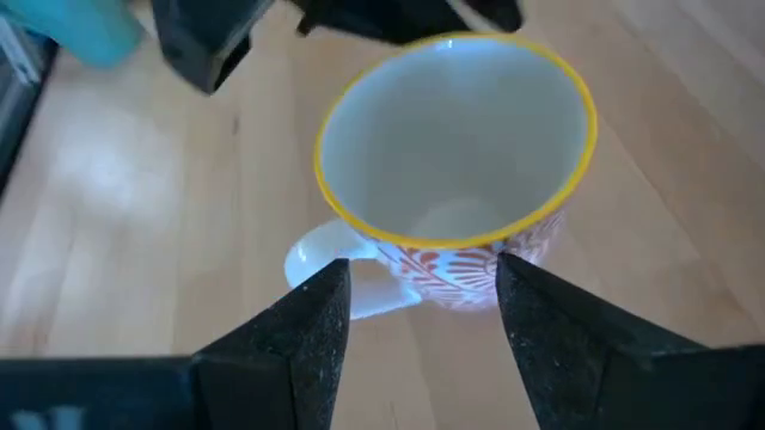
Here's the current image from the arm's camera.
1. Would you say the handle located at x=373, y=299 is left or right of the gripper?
left
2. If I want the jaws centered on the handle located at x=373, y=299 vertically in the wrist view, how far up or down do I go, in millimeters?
down 60 mm
